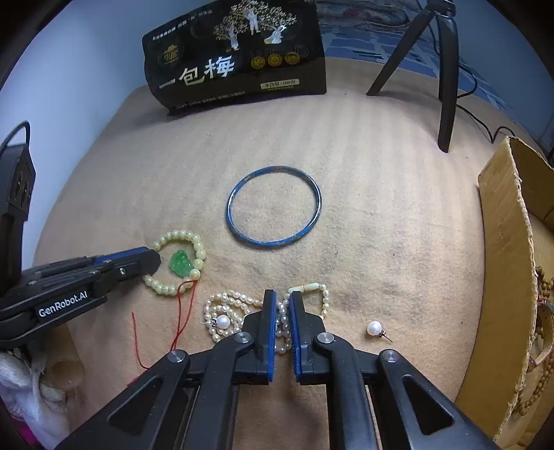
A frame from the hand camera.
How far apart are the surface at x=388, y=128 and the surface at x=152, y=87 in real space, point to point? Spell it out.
twelve inches
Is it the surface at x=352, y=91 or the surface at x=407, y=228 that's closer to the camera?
the surface at x=407, y=228
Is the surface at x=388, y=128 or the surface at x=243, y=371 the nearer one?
the surface at x=243, y=371
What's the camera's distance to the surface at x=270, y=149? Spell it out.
seven inches
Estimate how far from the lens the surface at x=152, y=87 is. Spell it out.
eight inches
